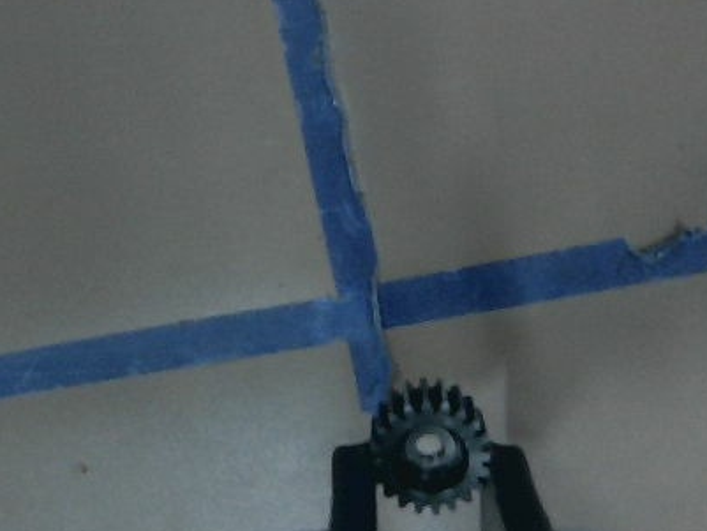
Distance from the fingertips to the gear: 1.3cm.
